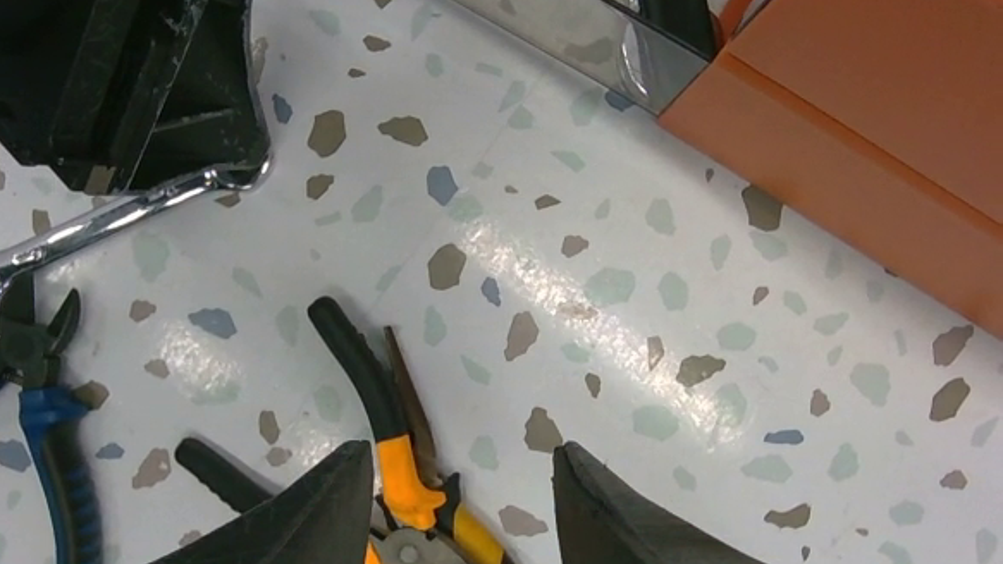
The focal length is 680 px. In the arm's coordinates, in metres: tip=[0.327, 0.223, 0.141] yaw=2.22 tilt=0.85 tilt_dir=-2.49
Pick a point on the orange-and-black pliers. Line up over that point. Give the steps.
Orange-and-black pliers: at (424, 499)
Going straight down, the gripper lands at: (461, 410)
Gap right in the image ≈ -0.014 m
Gap up in the image ≈ -0.031 m
Image right, in the arm's axes = (cos(yaw), sin(yaw)) = (cos(2.22), sin(2.22)) = (-0.605, 0.797)
Image up, in the arm's axes = (-sin(yaw), cos(yaw)) = (-0.797, -0.605)
Move = gap right × image right + gap up × image up = -0.014 × (-0.605, 0.797) + (-0.031) × (-0.797, -0.605) = (0.033, 0.008) m
Target = tip + move = (0.327, 0.223) + (0.033, 0.008) = (0.360, 0.231) m
Length of the move = √(0.033² + 0.008²) = 0.034 m
Lined up to begin with (within 0.02 m)? 0.034 ≥ 0.02, so no
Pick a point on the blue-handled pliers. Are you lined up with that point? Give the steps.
Blue-handled pliers: at (23, 355)
Going straight down, the gripper lands at: (461, 410)
Gap right in the image ≈ -0.169 m
Gap up in the image ≈ 0.022 m
Image right, in the arm's axes = (cos(yaw), sin(yaw)) = (cos(2.22), sin(2.22)) = (-0.605, 0.797)
Image up, in the arm's axes = (-sin(yaw), cos(yaw)) = (-0.797, -0.605)
Move = gap right × image right + gap up × image up = -0.169 × (-0.605, 0.797) + 0.022 × (-0.797, -0.605) = (0.085, -0.148) m
Target = tip + move = (0.327, 0.223) + (0.085, -0.148) = (0.412, 0.075) m
Length of the move = √(0.085² + (-0.148)²) = 0.171 m
Lined up (within 0.02 m)? 0.171 ≥ 0.02, so no
